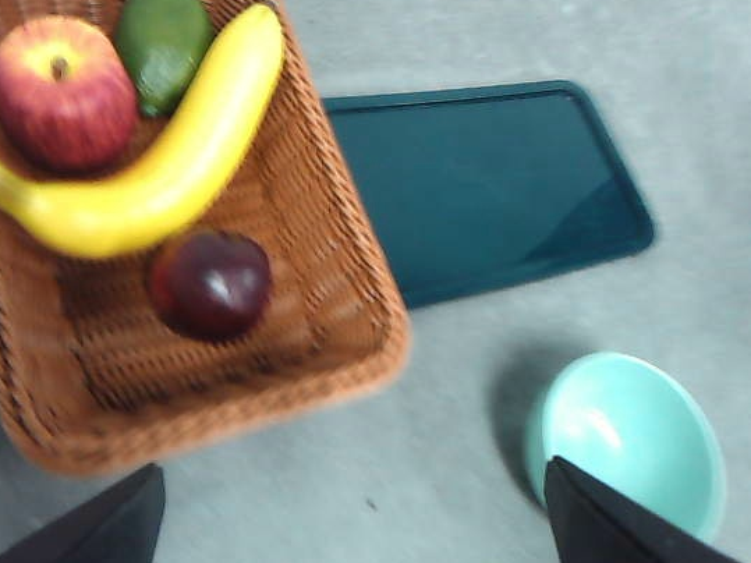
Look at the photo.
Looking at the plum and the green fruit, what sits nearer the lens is the plum.
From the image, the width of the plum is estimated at 59 mm.
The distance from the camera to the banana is 340 mm.
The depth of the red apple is 309 mm.
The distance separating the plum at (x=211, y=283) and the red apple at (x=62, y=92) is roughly 119 mm.
